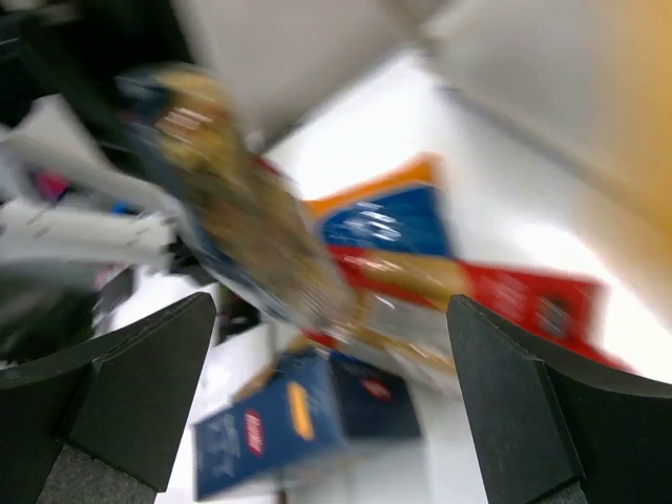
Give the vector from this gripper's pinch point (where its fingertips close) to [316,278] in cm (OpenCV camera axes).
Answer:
(-1.3, 0.1, 12.8)

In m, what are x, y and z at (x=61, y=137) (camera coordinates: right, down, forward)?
(-0.453, -0.179, 0.650)

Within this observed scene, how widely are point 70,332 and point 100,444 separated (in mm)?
3629

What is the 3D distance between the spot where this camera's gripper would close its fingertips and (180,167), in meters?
0.113

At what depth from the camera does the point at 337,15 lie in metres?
0.634

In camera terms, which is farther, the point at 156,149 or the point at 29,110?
the point at 29,110

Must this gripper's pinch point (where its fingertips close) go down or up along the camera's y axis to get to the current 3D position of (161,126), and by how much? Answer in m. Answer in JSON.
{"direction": "up", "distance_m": 0.077}

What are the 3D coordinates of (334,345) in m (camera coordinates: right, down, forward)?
(-0.011, 0.098, 0.418)

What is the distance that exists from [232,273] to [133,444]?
16.4cm

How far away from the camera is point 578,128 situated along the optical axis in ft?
1.157

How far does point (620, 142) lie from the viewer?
1.077ft

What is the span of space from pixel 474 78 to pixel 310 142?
1.068 feet

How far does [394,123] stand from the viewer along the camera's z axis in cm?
58.8

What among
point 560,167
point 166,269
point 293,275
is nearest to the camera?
point 293,275

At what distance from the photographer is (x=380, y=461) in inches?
17.38

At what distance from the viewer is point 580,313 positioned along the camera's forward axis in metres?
0.345

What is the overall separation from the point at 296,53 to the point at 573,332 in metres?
0.581

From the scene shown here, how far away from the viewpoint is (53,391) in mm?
69

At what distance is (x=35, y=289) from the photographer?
111.17 inches

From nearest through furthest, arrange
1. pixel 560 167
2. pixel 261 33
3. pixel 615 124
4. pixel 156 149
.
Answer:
pixel 156 149
pixel 615 124
pixel 560 167
pixel 261 33

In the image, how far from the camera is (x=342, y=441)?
32.4 centimetres

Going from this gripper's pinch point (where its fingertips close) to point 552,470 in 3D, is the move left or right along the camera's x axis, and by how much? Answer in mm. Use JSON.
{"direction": "right", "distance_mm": 44}

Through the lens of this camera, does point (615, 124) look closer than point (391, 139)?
Yes

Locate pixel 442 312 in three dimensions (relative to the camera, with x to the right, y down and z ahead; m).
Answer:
(0.088, 0.058, 0.374)

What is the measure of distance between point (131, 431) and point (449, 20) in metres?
0.535

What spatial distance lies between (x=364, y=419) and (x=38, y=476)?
1.043 feet

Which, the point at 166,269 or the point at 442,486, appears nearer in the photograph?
the point at 442,486
